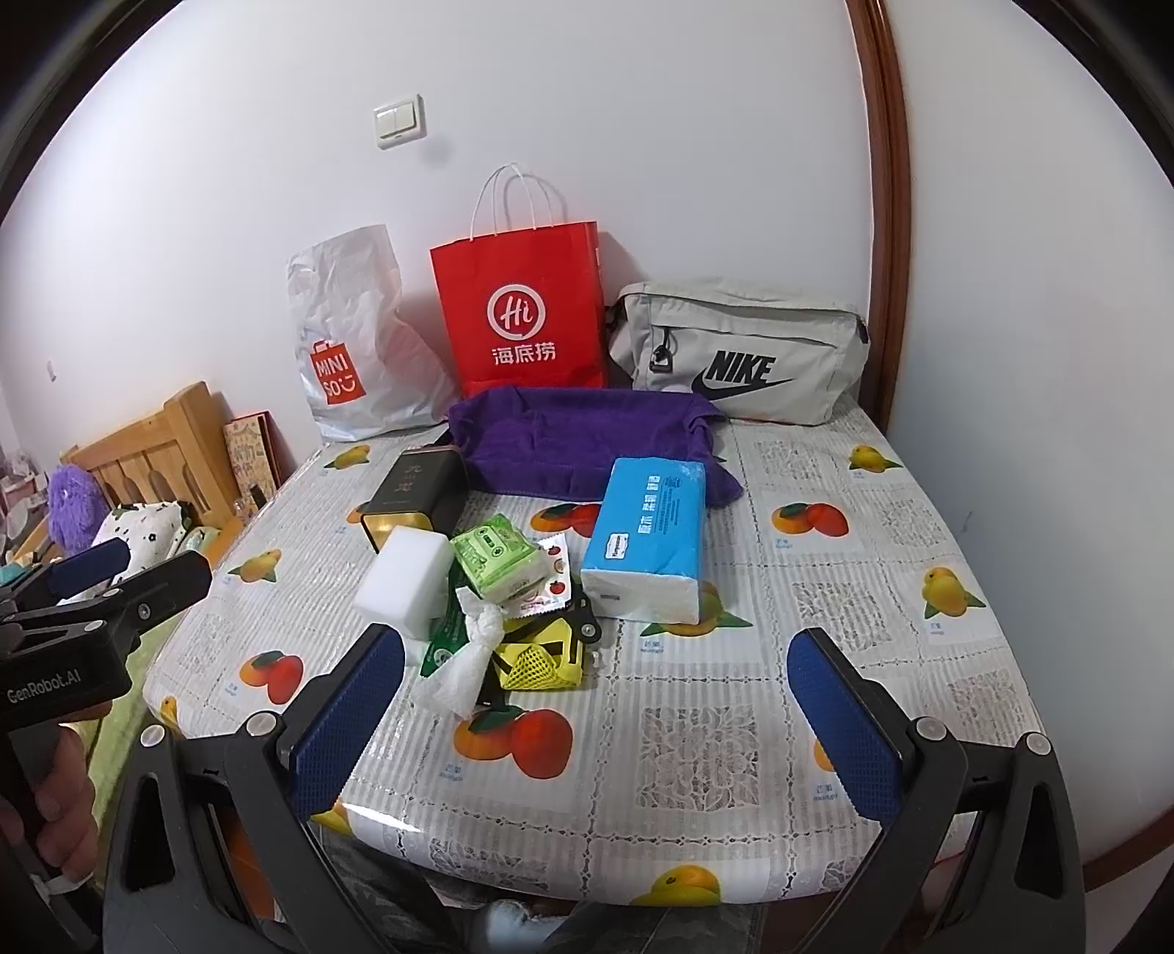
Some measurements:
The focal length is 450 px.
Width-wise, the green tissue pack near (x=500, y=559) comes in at 5.6 cm.
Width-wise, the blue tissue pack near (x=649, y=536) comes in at 8.7 cm.
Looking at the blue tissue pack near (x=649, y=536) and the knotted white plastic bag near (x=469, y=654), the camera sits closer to the knotted white plastic bag.
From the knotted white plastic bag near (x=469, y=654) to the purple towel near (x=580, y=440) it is 35.3 cm.
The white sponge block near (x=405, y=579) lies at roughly 30.7 cm from the camera.
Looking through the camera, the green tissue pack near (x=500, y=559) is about 32.6 cm away.
